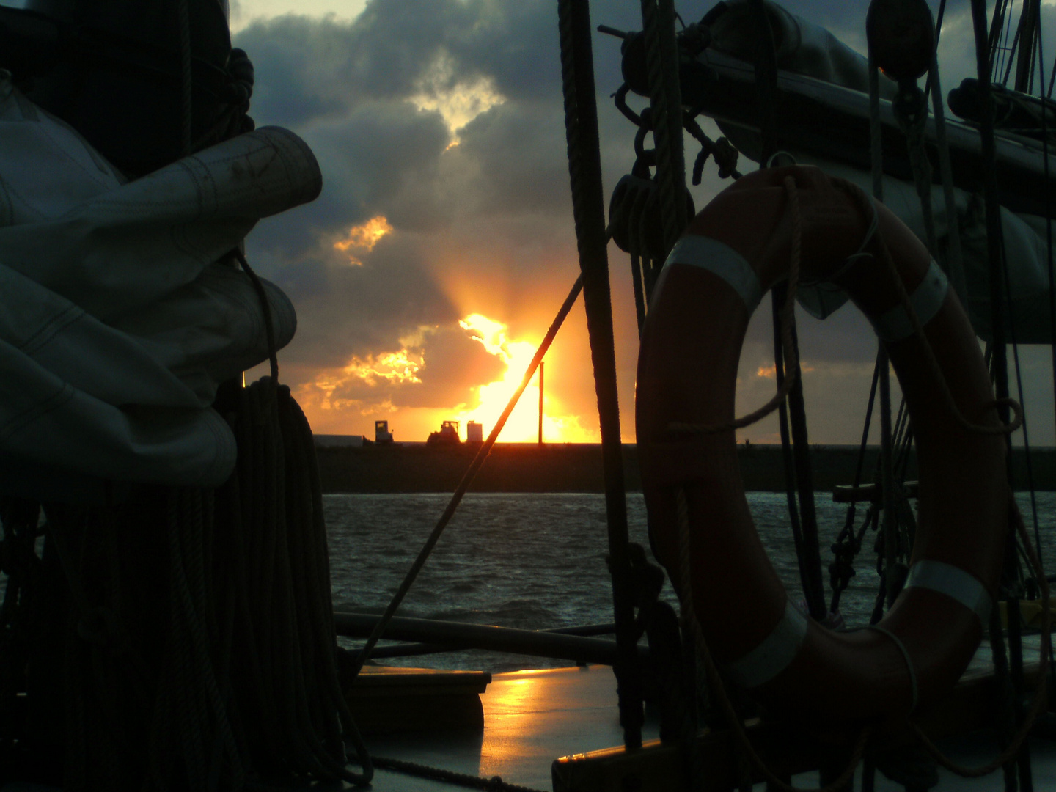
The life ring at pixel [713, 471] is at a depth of 5.9 feet.
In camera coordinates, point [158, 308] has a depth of 6.2 feet.
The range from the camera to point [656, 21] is 6.3 feet.
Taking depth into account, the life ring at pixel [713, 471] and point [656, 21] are 2.1 feet apart.
